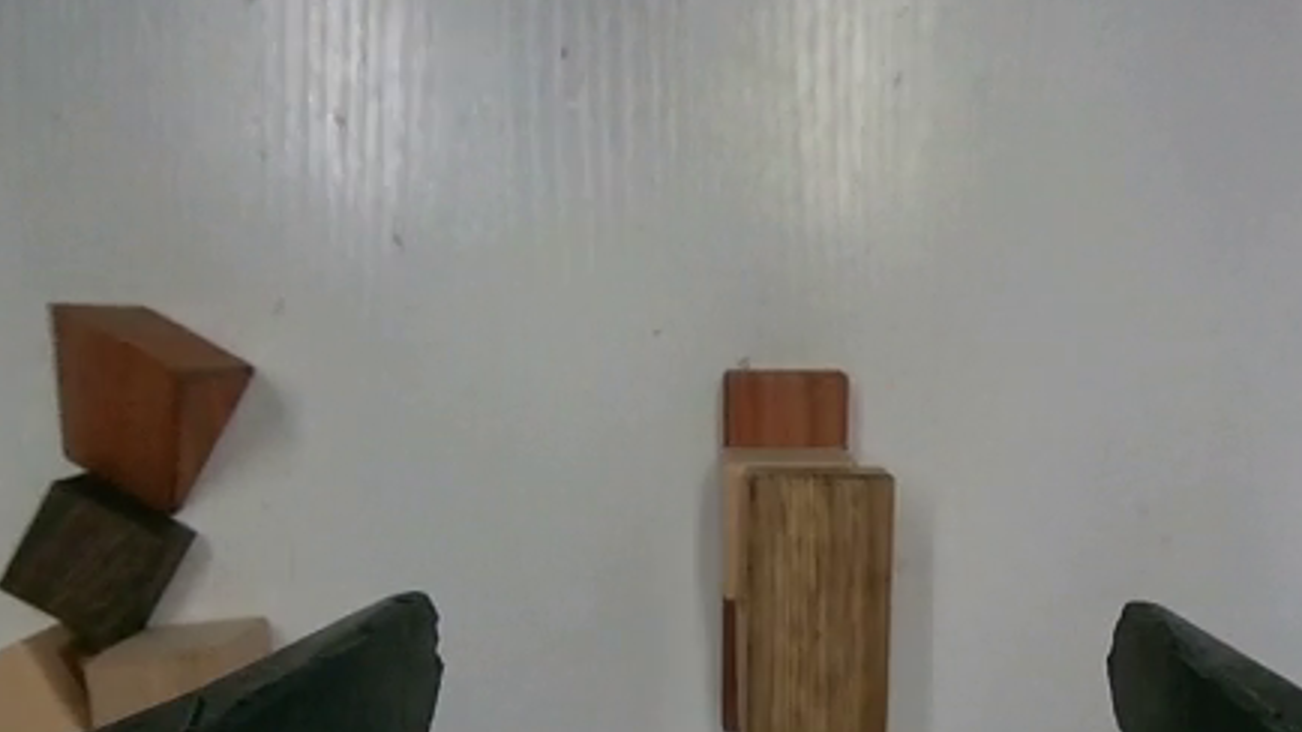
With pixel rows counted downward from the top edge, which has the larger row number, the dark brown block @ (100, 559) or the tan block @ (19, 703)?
the tan block
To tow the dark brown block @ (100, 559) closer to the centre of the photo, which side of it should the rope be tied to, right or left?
right
